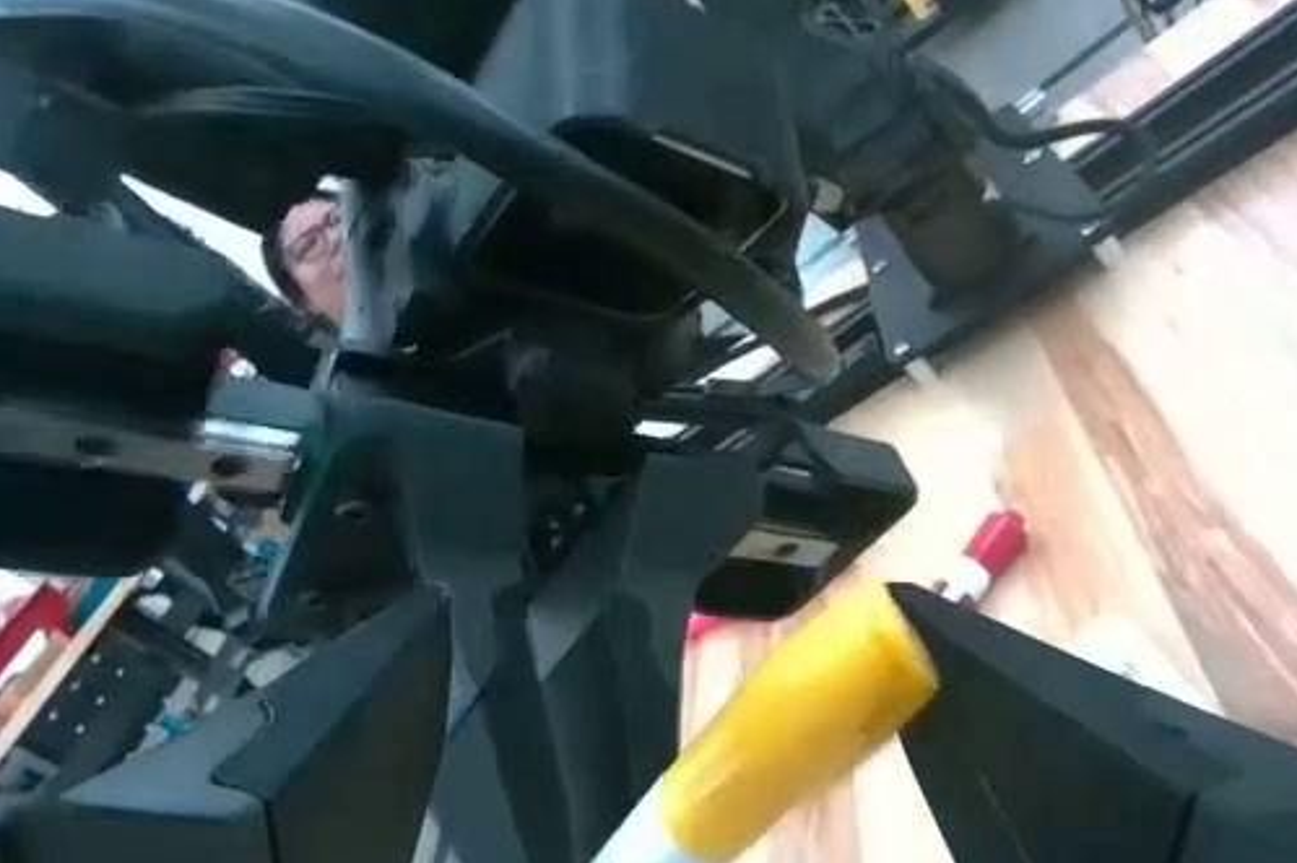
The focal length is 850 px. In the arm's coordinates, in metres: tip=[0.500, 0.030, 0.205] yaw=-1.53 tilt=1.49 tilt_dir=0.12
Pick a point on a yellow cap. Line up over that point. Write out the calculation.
Yellow cap: pixel (814, 710)
Spot straight below the gripper: below the image
Offset right in the image: about 0.014 m
Offset up in the image: about -0.026 m (measured in the arm's xy plane; from this camera angle, the point appears above the landing spot)
Image right, in the arm's axes = (cos(yaw), sin(yaw)) = (cos(-1.53), sin(-1.53)) = (0.041, -0.999)
Image up, in the arm's axes = (-sin(yaw), cos(yaw)) = (0.999, 0.041)
Move = offset right * image right + offset up * image up = 0.014 * (0.041, -0.999) + (-0.026) * (0.999, 0.041) = (-0.025, -0.015) m
Goal = tip + move = (0.500, 0.030) + (-0.025, -0.015) = (0.475, 0.015) m
Length of the move = sqrt((-0.025)^2 + (-0.015)^2) = 0.029 m
Lined up before the move (within 0.02 m)? 0.029 >= 0.02, so no
